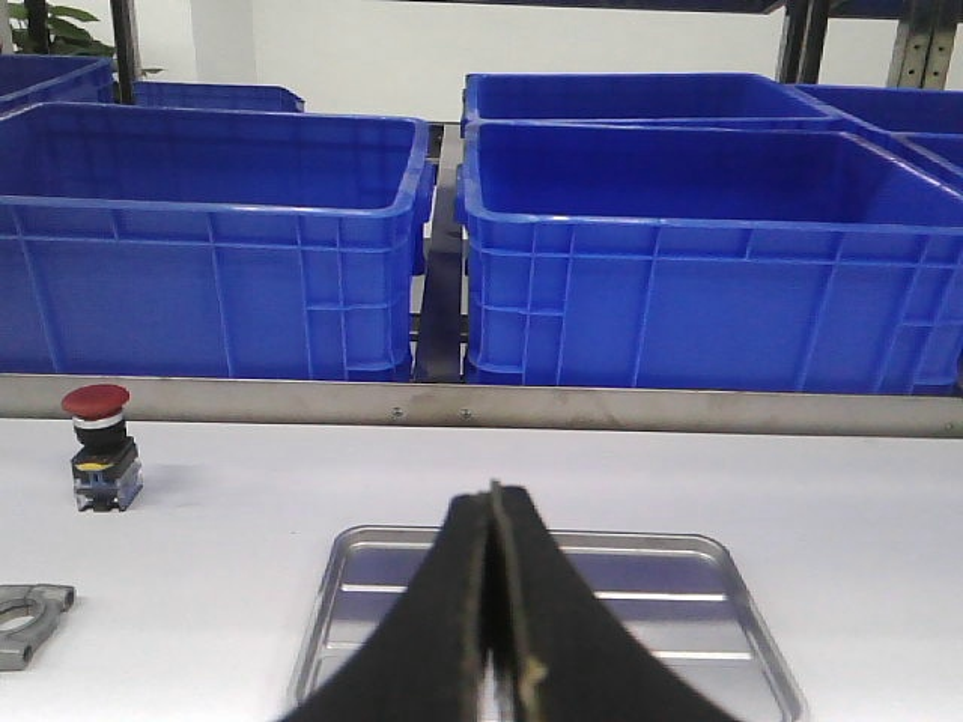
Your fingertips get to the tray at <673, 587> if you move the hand 11 cm right, 21 cm down and 25 cm forward.
